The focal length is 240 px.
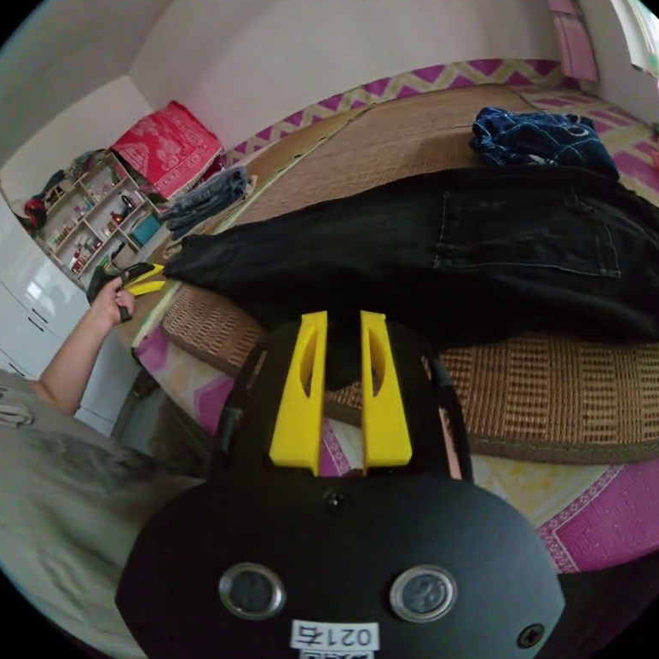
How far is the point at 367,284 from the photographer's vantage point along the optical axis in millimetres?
266

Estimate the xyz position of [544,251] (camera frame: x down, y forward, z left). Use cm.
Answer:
(-6.7, 15.6, -19.3)

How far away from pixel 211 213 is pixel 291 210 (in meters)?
0.43

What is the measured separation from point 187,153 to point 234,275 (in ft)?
8.30

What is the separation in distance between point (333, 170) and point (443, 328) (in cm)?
62.6

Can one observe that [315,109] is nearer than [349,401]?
No

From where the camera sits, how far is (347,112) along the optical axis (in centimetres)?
132.5

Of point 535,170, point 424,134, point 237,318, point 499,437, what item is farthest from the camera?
point 424,134

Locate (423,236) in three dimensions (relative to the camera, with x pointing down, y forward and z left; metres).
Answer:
(-0.118, 0.279, -0.120)

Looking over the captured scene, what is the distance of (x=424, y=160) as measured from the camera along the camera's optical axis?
444 mm

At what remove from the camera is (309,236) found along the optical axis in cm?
38.5

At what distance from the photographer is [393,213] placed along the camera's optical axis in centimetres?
33.0

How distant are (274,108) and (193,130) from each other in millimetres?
990

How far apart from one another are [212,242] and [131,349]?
40.2cm

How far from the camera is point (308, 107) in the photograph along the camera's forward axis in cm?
146.7

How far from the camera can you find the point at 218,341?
15.32 inches

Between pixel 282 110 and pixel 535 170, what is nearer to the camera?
pixel 535 170

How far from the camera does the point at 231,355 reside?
0.35 m

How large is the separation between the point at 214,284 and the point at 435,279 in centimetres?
40.6

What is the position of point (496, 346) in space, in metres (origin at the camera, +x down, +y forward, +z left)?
(0.018, 0.189, -0.153)

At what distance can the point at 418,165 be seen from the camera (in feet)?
1.45

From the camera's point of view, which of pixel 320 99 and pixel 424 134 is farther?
pixel 320 99

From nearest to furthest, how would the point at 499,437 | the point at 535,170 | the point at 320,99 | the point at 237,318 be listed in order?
the point at 499,437 → the point at 535,170 → the point at 237,318 → the point at 320,99
